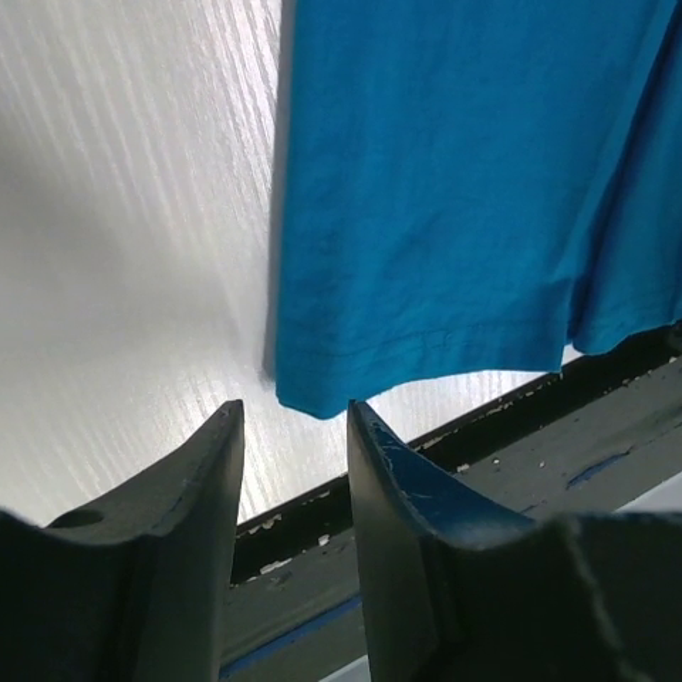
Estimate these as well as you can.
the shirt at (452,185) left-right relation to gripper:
right
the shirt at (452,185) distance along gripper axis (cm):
7.4
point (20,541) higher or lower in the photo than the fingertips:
lower
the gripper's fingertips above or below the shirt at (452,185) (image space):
below
